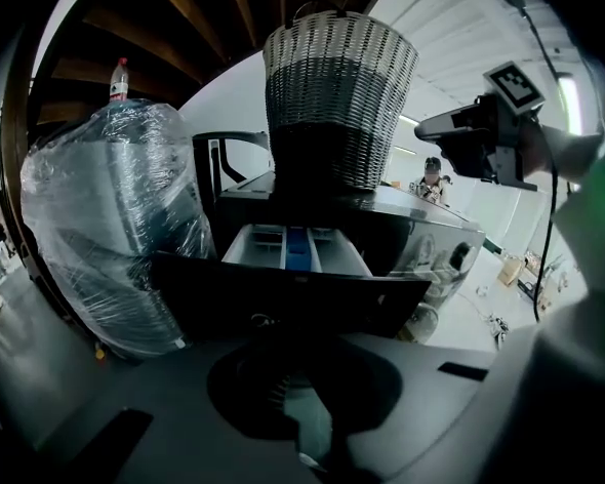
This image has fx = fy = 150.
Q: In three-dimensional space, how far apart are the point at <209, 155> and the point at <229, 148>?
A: 5.5in
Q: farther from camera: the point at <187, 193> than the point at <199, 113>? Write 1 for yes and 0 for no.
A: 0
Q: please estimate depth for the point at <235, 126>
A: 46.0in
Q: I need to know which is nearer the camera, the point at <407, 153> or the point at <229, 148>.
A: the point at <229, 148>
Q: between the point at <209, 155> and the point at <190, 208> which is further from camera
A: the point at <209, 155>
